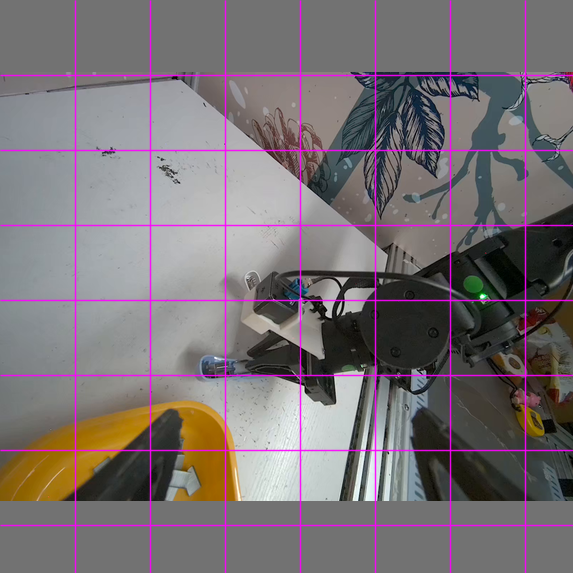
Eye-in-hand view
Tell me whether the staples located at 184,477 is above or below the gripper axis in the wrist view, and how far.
That's 18.1 cm down, gripper frame.
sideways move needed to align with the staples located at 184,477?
Roughly 10.9 cm left for the staples located at 184,477.
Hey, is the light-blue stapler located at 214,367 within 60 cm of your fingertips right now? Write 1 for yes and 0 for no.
1
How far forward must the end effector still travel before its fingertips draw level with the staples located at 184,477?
About 7.2 cm.
